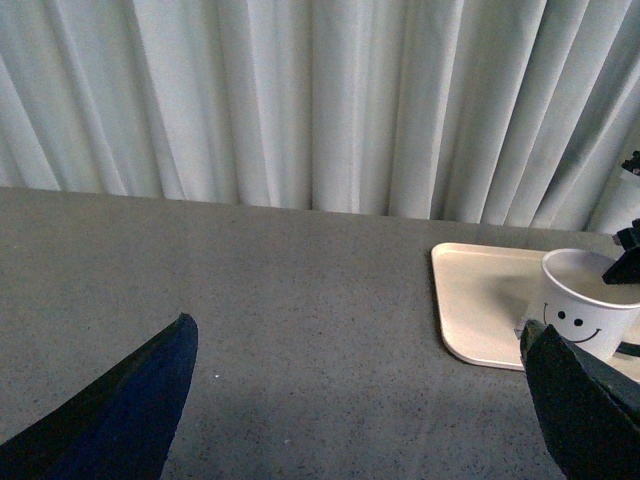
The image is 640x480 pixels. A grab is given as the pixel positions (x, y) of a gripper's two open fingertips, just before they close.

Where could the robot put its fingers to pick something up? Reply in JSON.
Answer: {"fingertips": [[423, 345], [463, 331]]}

